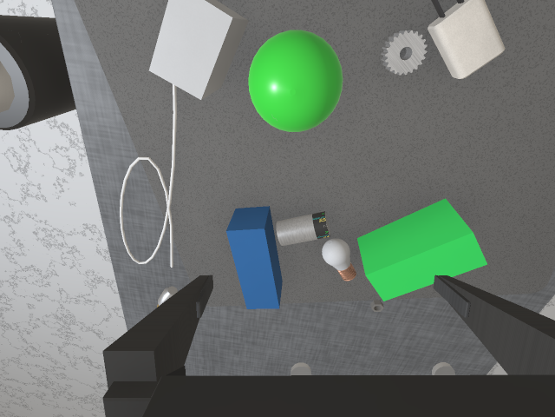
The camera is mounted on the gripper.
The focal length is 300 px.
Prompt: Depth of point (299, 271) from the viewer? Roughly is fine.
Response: 347 mm

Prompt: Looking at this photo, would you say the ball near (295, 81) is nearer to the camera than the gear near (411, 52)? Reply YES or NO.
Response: YES

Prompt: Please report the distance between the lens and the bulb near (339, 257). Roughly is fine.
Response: 295 mm

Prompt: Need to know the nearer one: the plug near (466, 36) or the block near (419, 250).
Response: The plug

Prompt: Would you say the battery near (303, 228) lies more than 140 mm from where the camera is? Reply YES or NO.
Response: YES

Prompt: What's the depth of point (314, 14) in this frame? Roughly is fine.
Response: 218 mm

